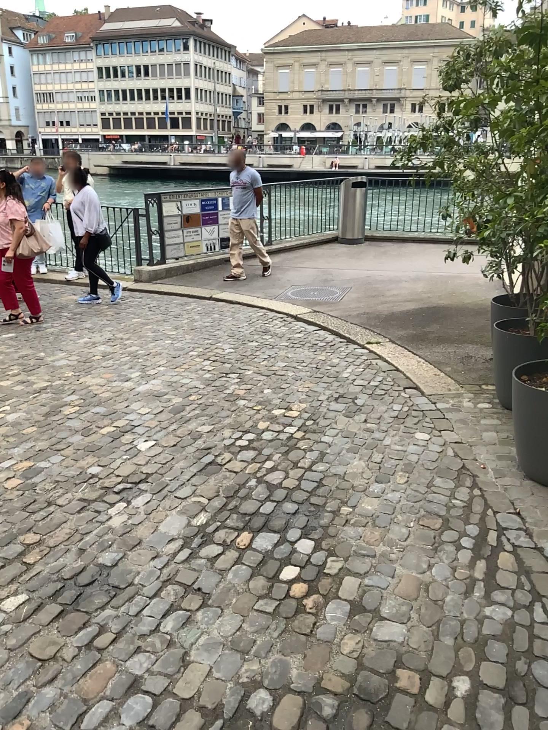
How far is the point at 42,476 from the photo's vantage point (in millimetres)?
3164

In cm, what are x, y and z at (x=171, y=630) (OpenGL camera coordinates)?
(-35, -95, -211)

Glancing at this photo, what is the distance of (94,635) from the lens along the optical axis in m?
2.08

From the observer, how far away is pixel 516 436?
10.3 feet

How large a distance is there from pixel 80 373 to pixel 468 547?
129 inches

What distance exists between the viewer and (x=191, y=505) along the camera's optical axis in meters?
2.91

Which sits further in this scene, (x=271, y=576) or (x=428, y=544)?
(x=428, y=544)

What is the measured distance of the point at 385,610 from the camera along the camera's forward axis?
87.4 inches

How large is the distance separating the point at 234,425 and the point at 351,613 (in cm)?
178

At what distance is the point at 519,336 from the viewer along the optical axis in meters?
4.06

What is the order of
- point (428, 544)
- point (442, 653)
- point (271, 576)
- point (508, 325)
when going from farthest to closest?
1. point (508, 325)
2. point (428, 544)
3. point (271, 576)
4. point (442, 653)

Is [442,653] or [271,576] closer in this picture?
[442,653]

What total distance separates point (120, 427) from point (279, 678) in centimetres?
218

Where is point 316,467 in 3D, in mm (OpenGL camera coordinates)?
(238, -600, -3289)

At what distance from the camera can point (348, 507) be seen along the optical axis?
291 centimetres

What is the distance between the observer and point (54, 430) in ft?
12.2

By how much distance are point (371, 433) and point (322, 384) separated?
876 mm

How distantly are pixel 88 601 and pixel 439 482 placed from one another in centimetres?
182

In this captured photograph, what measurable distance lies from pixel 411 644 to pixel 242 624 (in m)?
0.58

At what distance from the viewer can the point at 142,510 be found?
112 inches

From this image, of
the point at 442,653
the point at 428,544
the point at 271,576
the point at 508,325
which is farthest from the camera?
the point at 508,325

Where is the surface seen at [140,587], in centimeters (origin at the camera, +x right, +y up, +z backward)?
(-51, -88, -233)
